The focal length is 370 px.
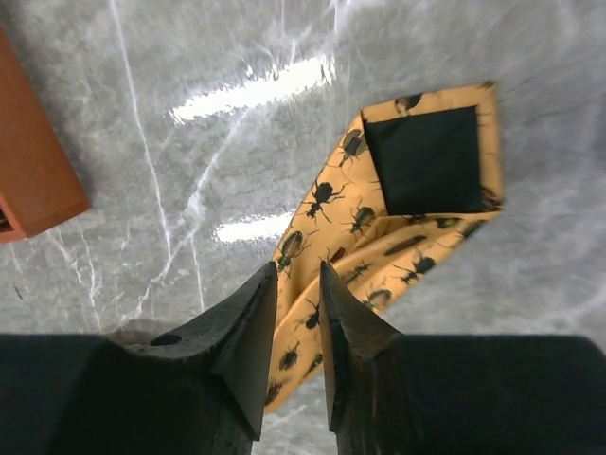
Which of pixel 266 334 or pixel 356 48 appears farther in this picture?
pixel 356 48

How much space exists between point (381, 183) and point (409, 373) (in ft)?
0.514

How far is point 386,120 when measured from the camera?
0.553 feet

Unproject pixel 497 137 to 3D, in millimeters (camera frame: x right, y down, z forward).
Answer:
(81, -38, 160)

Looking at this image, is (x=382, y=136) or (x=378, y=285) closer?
(x=382, y=136)

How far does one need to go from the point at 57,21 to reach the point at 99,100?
0.044m

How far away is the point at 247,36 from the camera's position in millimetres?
176

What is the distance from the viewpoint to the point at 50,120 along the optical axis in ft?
0.774

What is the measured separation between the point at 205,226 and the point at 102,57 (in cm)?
11.0

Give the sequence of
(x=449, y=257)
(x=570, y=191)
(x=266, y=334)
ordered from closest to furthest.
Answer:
(x=266, y=334) < (x=570, y=191) < (x=449, y=257)

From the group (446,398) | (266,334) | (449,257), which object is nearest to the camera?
(446,398)

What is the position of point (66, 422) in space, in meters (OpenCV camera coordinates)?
(-0.021, 0.017, 0.032)

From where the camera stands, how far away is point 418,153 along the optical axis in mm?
171

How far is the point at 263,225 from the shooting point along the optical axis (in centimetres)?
22.0

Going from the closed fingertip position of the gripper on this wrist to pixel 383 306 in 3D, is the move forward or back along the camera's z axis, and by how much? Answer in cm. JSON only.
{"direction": "forward", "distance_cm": 5.6}

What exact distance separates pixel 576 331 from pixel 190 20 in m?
0.249

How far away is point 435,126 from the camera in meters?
0.164

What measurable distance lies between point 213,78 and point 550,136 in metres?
0.159

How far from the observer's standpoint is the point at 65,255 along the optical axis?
0.956 feet

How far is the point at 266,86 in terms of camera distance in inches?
7.23

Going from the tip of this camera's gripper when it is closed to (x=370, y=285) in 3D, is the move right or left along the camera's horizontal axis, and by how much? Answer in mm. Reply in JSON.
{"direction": "right", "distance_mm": 38}

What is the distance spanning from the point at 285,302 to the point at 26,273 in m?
0.256

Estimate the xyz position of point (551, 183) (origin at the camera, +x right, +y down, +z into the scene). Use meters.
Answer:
(0.106, -0.019, 0.162)

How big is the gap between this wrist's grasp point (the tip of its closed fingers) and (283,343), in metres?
0.081

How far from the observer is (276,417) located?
296mm

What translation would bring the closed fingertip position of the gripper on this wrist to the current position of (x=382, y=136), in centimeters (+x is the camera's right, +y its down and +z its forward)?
(3.8, -5.9, 2.2)
